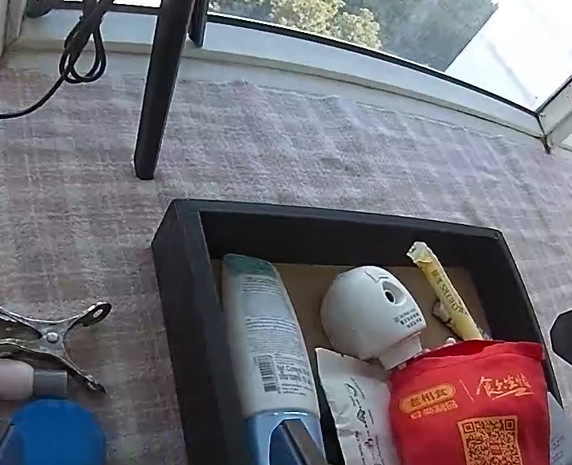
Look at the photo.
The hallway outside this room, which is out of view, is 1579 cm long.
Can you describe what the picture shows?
A dark-framed tray holding a tube, a white rounded object, a yellow stick-shaped packet and a red packet sits on a checked cloth near a window, with a metal clip and a round blue object to its left.
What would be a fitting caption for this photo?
An open box of small household items by a window.
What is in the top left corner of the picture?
It is a looped black cable.
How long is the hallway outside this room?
1579 cm
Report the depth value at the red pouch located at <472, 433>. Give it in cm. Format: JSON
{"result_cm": 22}
